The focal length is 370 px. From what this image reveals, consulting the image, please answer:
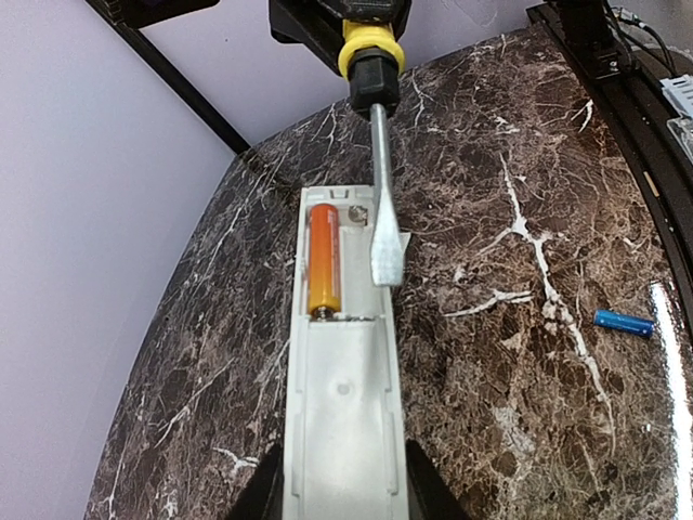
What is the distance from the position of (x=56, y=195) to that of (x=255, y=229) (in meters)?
0.374

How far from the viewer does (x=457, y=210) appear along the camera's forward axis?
13.35 inches

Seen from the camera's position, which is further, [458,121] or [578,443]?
[458,121]

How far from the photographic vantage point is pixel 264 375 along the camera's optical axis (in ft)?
1.179

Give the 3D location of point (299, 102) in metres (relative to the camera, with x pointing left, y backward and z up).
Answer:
(0.086, -0.785, 0.359)

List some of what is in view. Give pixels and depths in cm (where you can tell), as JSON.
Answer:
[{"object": "orange battery", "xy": [323, 261], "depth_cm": 11.6}, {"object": "screwdriver", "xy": [381, 172]}, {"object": "remote control", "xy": [344, 411], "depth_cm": 8.6}]

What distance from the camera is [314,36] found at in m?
0.112

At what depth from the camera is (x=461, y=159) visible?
1.234 feet

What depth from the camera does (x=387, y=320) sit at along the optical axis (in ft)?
0.334

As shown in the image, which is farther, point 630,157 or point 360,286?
point 630,157

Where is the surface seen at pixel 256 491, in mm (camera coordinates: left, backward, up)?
(17, -67, -48)

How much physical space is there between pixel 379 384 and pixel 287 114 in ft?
2.726

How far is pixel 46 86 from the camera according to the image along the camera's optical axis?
1.642ft

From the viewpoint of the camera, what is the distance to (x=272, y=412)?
12.82 inches

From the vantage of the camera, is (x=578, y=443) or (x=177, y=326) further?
(x=177, y=326)

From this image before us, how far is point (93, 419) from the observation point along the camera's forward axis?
49.0 centimetres

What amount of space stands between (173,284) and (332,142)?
37.2 cm

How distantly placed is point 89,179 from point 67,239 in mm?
125
